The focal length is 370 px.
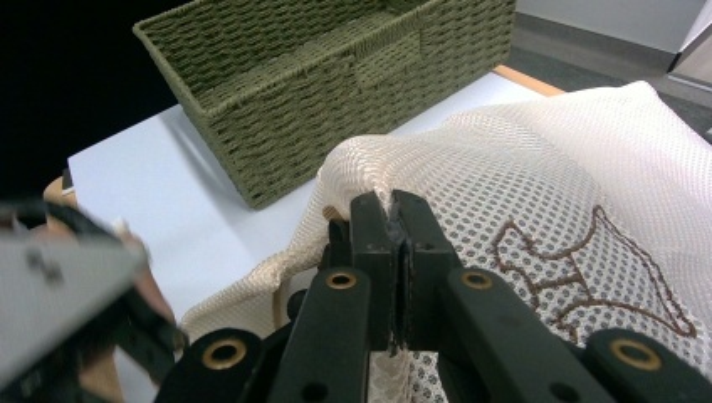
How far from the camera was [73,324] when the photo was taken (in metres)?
0.11

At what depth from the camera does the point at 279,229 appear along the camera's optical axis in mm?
356

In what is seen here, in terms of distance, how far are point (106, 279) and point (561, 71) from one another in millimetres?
1818

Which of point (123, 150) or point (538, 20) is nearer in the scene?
point (123, 150)

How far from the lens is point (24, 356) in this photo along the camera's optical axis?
4.16 inches

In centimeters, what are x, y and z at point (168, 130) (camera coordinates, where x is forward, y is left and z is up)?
(49.0, 25.1, 9.6)

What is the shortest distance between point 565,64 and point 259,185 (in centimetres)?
167.8

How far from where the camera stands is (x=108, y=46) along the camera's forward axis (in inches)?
33.69

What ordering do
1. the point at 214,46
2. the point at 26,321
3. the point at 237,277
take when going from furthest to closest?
the point at 214,46
the point at 237,277
the point at 26,321

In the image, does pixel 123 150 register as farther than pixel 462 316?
Yes

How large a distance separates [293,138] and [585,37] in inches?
69.20

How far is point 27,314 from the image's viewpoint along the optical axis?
0.353 ft

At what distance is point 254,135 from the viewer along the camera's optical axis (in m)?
0.32

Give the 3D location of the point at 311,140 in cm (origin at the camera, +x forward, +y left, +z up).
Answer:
(35.3, 4.2, 5.9)

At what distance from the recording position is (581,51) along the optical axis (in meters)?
1.61

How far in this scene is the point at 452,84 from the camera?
42.9 centimetres

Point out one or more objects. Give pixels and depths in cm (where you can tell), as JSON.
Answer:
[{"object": "basket", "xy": [336, 76], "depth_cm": 33.0}, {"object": "mesh bag", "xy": [544, 168]}]

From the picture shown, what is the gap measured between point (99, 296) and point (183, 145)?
38.6 centimetres
